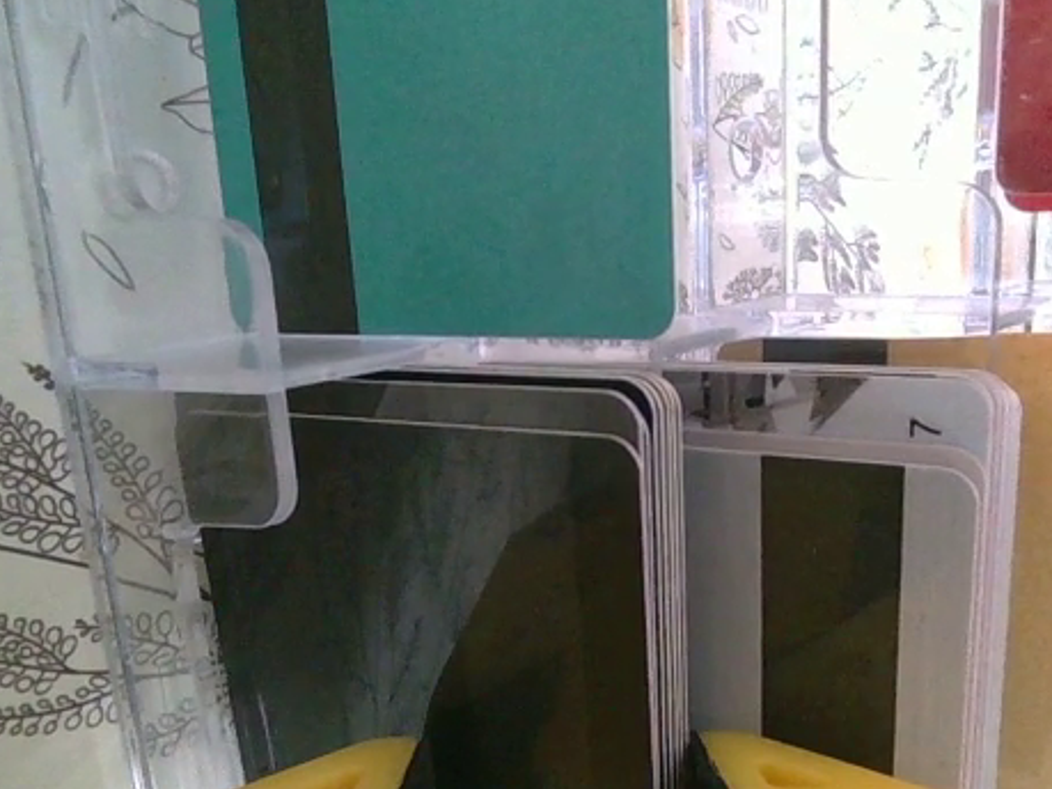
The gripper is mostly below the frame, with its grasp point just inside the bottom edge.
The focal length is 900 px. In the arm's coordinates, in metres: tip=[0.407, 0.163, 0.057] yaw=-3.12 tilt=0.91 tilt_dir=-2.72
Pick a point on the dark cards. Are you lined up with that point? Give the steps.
Dark cards: at (454, 576)
Spot straight below the gripper: (561, 776)
Offset right in the picture ~ -0.008 m
Offset up in the picture ~ 0.022 m
Picture right, in the arm's axes = (cos(yaw), sin(yaw)) = (cos(-3.12), sin(-3.12)) = (-1.000, -0.022)
Picture up, in the arm's axes = (-sin(yaw), cos(yaw)) = (0.022, -1.000)
Move = offset right * picture right + offset up * picture up = -0.008 * (-1.000, -0.022) + 0.022 * (0.022, -1.000) = (0.008, -0.022) m
Target = tip + move = (0.407, 0.163) + (0.008, -0.022) = (0.415, 0.141) m
Distance to move = sqrt(0.008**2 + (-0.022)**2) = 0.023 m
Lined up (within 0.02 m)? 0.023 >= 0.02, so no
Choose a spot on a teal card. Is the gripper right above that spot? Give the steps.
Teal card: at (477, 92)
Spot straight below the gripper: (561, 776)
Offset right in the picture ~ -0.009 m
Offset up in the picture ~ 0.067 m
Picture right, in the arm's axes = (cos(yaw), sin(yaw)) = (cos(-3.12), sin(-3.12)) = (-1.000, -0.022)
Picture up, in the arm's axes = (-sin(yaw), cos(yaw)) = (0.022, -1.000)
Move = offset right * picture right + offset up * picture up = -0.009 * (-1.000, -0.022) + 0.067 * (0.022, -1.000) = (0.010, -0.067) m
Target = tip + move = (0.407, 0.163) + (0.010, -0.067) = (0.417, 0.096) m
Distance to move = sqrt(0.010**2 + (-0.067)**2) = 0.068 m
Lined up (within 0.02 m)? 0.068 >= 0.02, so no
